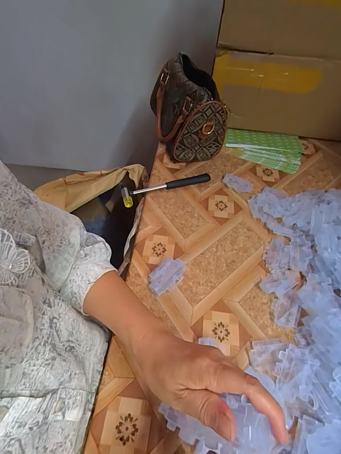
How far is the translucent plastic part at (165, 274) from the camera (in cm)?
39.7
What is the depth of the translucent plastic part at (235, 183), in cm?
55.4
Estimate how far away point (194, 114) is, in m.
0.518
